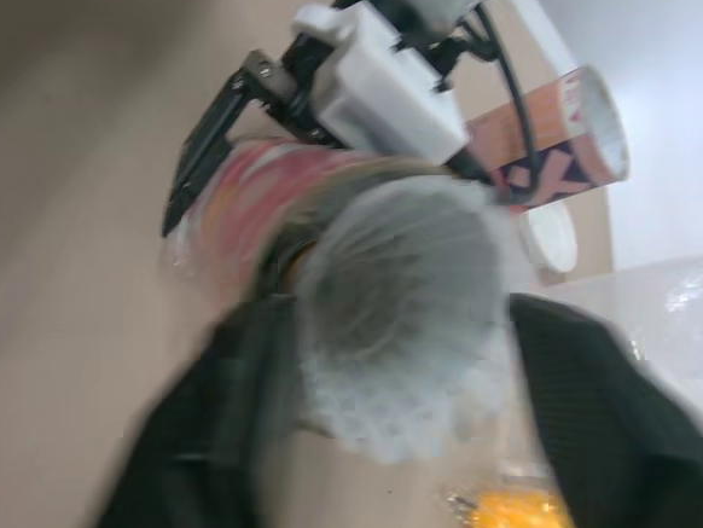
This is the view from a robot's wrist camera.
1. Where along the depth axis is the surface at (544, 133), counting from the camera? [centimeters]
29.0 cm
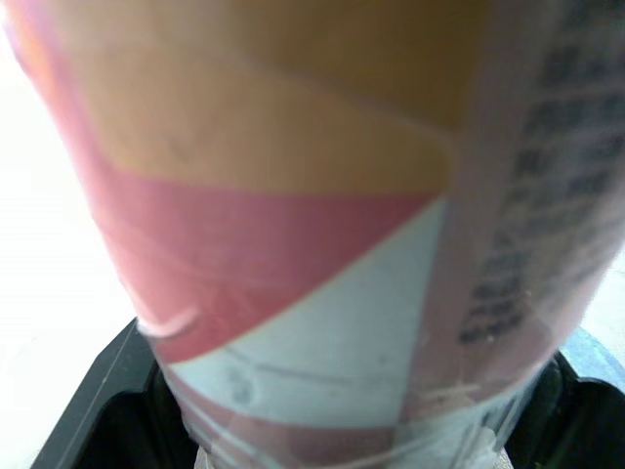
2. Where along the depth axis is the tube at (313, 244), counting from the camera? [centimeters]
5.0 cm
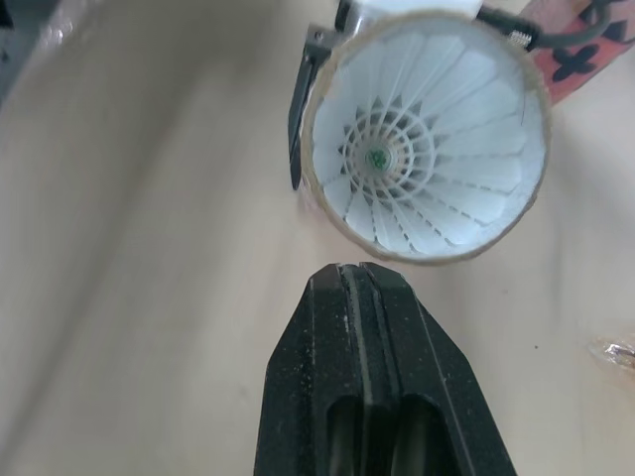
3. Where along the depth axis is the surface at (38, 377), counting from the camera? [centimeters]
18.6 cm
